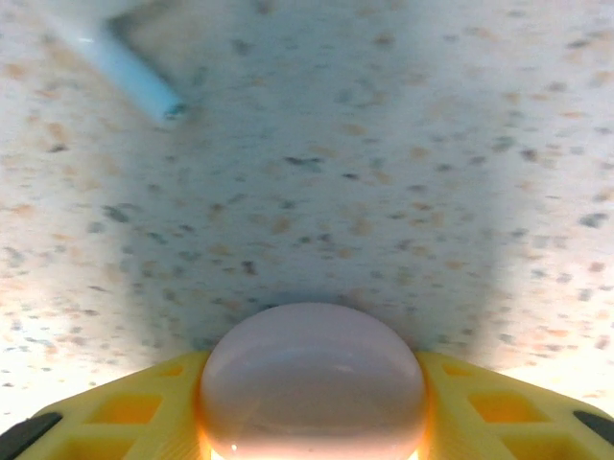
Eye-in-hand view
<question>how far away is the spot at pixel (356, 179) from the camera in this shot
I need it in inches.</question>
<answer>About 2.9 inches</answer>
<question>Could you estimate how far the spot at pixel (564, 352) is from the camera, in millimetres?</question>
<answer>About 90 millimetres</answer>
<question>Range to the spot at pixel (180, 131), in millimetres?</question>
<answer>About 70 millimetres</answer>
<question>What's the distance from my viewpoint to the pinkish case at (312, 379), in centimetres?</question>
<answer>About 7.0 centimetres</answer>
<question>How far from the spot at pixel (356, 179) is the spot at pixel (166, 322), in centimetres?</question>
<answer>About 5.5 centimetres</answer>
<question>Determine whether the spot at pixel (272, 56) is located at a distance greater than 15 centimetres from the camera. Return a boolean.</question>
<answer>False</answer>
